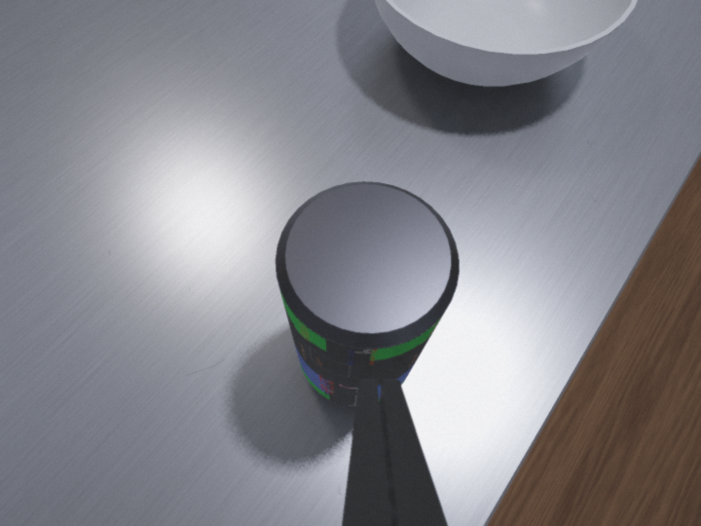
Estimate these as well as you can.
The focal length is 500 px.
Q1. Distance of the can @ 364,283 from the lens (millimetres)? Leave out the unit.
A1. 169

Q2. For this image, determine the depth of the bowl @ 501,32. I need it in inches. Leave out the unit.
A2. 15.4

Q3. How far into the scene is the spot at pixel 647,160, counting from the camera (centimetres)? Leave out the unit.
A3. 34.7

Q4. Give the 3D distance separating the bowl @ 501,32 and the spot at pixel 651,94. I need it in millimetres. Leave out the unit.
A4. 122

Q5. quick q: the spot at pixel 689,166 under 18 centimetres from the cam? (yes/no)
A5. No.

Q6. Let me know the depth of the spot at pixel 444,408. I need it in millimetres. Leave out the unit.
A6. 272

